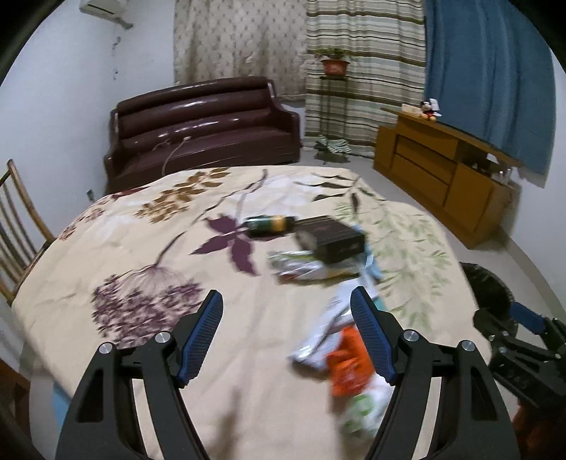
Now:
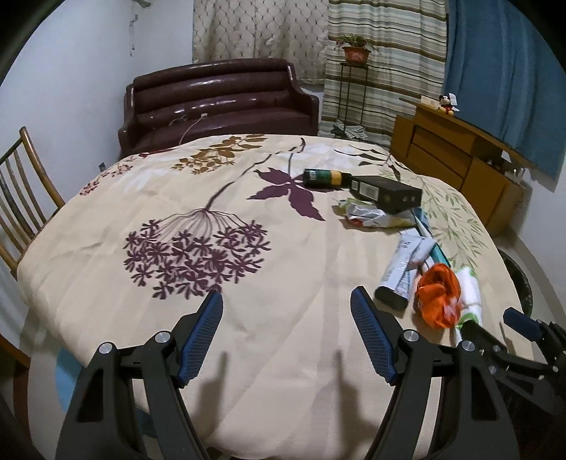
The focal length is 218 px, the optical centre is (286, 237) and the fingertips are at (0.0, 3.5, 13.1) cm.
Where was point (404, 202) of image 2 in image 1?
[341, 253]
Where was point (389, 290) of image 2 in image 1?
[298, 361]
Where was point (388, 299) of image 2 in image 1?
[300, 367]
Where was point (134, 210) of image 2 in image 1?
[101, 262]
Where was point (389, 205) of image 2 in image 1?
[326, 256]
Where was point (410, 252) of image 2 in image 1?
[336, 314]
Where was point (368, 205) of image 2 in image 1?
[306, 256]
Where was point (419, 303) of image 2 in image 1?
[330, 370]
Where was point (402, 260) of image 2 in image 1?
[324, 324]
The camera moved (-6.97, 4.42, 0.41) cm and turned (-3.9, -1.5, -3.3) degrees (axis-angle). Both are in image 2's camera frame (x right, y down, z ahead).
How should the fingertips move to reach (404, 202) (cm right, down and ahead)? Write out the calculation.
Same point in image 1: (341, 253)
Lens distortion: too large to triangulate
Depth by eye ≈ 21.9 cm
Right of the camera ≈ 13.4 cm
Down from the camera ≈ -4.0 cm
From the fingertips = (right, down, depth) - fingertips = (13.4, -4.0, 21.9) - (0.0, 3.5, 13.1) = (13.4, -7.5, 8.8) cm
Is that point where the fingertips would close? no
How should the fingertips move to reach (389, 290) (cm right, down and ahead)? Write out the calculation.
Same point in image 1: (298, 361)
Lens distortion: too large to triangulate
Depth by eye ≈ 15.1 cm
Right of the camera ≈ 7.9 cm
Down from the camera ≈ 4.1 cm
From the fingertips = (right, down, depth) - fingertips = (7.9, 4.1, 15.1) - (0.0, 3.5, 13.1) = (7.9, 0.6, 2.0) cm
Is that point where the fingertips would close? no
